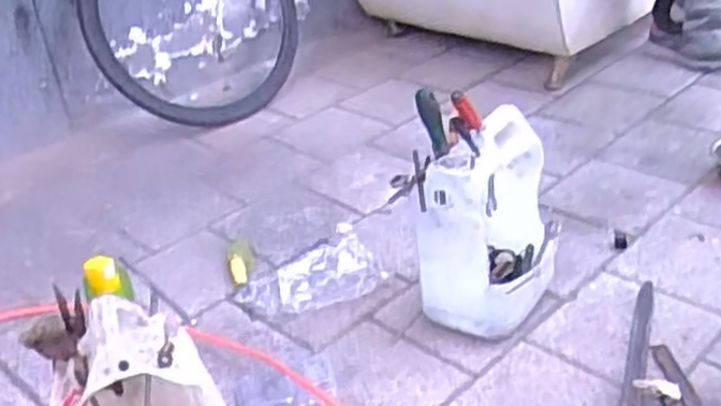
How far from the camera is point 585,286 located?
1.426m

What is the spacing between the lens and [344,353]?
1.373 metres

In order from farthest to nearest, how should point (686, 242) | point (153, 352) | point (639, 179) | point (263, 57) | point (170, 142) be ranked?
point (263, 57) > point (170, 142) > point (639, 179) > point (686, 242) > point (153, 352)

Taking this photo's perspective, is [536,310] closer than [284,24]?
Yes

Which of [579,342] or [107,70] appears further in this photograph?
[107,70]

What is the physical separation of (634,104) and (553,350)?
3.029ft

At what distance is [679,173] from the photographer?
5.704ft

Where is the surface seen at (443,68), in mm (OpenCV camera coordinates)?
(246, -398, 2405)

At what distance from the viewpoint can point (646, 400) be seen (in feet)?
3.929

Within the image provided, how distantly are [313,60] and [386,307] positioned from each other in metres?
1.213

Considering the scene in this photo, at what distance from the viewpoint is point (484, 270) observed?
51.66 inches

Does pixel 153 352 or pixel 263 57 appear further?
pixel 263 57

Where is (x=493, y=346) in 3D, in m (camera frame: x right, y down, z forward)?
(0.216, 0.234, 1.332)

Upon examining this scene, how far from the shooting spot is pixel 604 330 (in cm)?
133.2

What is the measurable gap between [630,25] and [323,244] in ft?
4.081

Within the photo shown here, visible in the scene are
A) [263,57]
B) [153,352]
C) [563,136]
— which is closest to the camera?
[153,352]

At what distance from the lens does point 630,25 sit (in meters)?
2.331

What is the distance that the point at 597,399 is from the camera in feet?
3.968

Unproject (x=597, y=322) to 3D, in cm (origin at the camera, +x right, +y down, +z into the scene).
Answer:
(39.3, 19.9, 135.2)

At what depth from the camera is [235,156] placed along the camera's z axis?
2.098 m

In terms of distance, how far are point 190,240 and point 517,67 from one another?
109.4 centimetres

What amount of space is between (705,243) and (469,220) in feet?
1.717

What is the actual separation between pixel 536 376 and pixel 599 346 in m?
0.127
